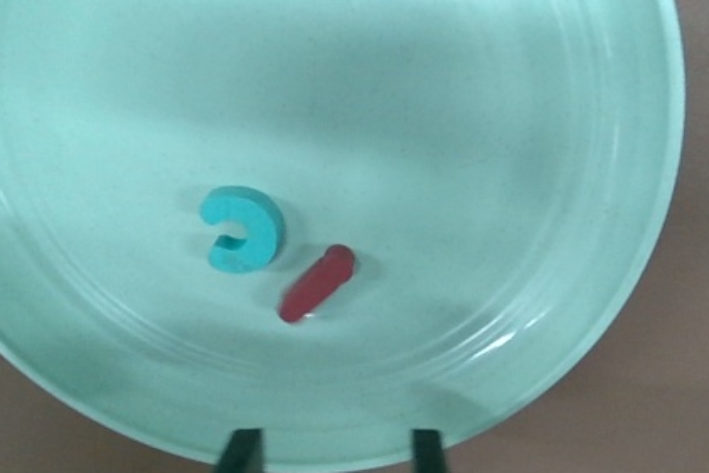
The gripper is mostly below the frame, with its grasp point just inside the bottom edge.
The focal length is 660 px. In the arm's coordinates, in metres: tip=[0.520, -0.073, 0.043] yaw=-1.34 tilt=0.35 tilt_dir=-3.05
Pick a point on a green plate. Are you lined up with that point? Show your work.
Green plate: at (391, 19)
Where the gripper would land: (346, 378)
Offset right in the image ≈ 0.014 m
Offset up in the image ≈ 0.102 m
Image right, in the arm's axes = (cos(yaw), sin(yaw)) = (cos(-1.34), sin(-1.34)) = (0.229, -0.973)
Image up, in the arm's axes = (-sin(yaw), cos(yaw)) = (0.973, 0.229)
Move = offset right × image right + offset up × image up = 0.014 × (0.229, -0.973) + 0.102 × (0.973, 0.229) = (0.102, 0.010) m
Goal = tip + move = (0.520, -0.073) + (0.102, 0.010) = (0.622, -0.063) m
Distance to move = √(0.102² + 0.010²) = 0.102 m
Lined up (within 0.02 m)? 0.102 ≥ 0.02, so no
